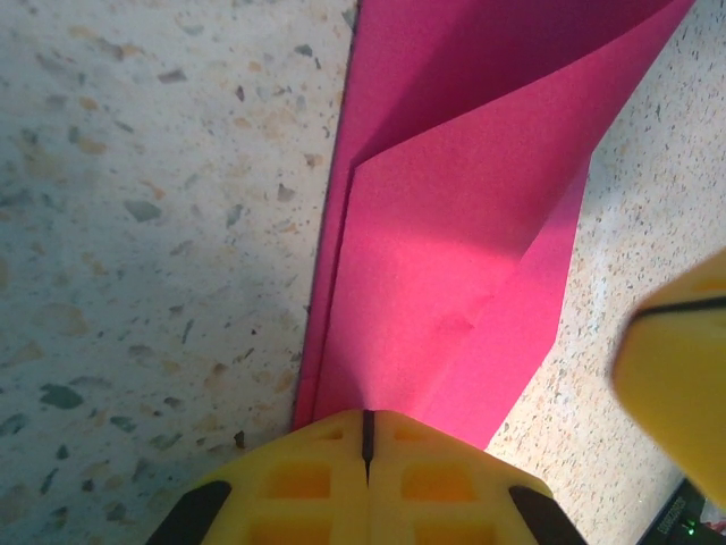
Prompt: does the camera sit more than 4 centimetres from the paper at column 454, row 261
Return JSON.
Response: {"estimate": true}

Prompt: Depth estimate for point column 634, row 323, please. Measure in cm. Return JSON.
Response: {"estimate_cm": 6.6}

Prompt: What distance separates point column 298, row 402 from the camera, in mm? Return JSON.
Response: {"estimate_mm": 82}

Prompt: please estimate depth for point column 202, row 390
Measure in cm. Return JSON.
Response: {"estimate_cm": 7.0}

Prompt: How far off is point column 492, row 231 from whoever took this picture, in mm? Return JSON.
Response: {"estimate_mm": 104}

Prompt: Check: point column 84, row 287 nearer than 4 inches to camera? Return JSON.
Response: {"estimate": true}

